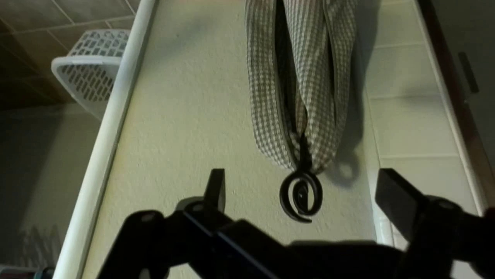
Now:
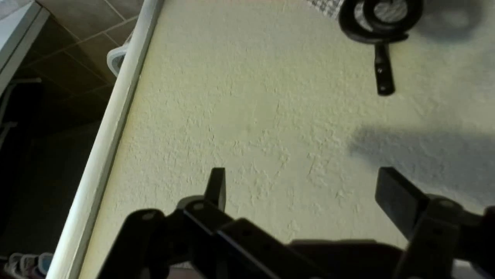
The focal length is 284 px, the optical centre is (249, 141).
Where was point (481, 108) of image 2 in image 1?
[348, 239]
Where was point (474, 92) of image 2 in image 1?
[346, 228]
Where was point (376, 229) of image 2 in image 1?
out of view
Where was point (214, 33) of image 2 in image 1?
[187, 125]
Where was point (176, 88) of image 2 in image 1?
[154, 170]
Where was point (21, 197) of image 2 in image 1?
out of view
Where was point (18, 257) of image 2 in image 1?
out of view
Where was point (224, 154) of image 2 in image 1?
hidden
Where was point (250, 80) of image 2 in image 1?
hidden
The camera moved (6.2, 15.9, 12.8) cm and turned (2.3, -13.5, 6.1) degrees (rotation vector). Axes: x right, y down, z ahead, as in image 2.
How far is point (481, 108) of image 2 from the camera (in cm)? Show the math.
Match in image 1: (348, 239)
Lens distortion: small
Corrected for the turn = (348, 239) rotated by (-2.3, 13.5, -6.1) degrees = (446, 249)
Parallax in y = 249 - 108 = 141 px
Pixels from centre = 249 - 141 = 108 px
Depth = (focal length * move down - pixels from centre * move ahead) / parallax = (284 * 15.9 - 108 * 12.8) / 141 = (4515.6 - 1382.4) / 141 = 3133.2 / 141 = 22.2 cm
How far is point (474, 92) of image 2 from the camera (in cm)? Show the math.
Match in image 1: (346, 228)
Lens distortion: small
Corrected for the turn = (346, 228) rotated by (-2.3, 13.5, -6.1) degrees = (442, 236)
Parallax in y = 236 - 92 = 144 px
Pixels from centre = 236 - 141 = 95 px
Depth = (focal length * move down - pixels from centre * move ahead) / parallax = (284 * 15.9 - 95 * 12.8) / 144 = (4515.6 - 1216) / 144 = 3299.6 / 144 = 22.9 cm
